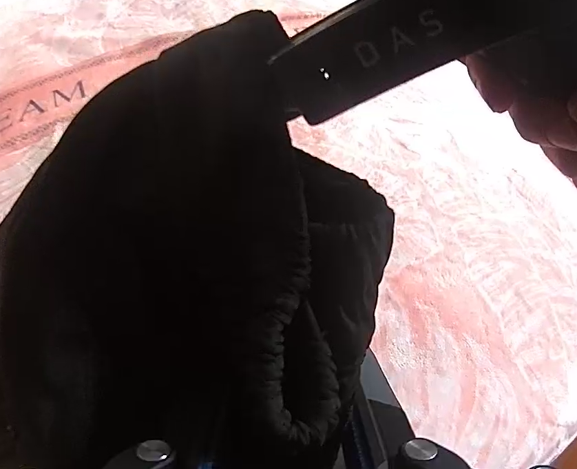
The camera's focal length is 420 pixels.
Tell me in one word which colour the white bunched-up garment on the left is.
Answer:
Black.
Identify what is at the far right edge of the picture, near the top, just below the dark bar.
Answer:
It is part of a person's hand, with the fingers curled.
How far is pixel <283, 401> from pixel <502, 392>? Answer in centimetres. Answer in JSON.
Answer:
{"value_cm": 25}
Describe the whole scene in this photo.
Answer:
A bunched-up piece of black fabric is held up by a dark gripper over a pink and white textured cloth surface. A hand is partly visible at the upper right beside a dark bar-shaped part with lettering on it. Bright light washes out part of the cloth on the right.
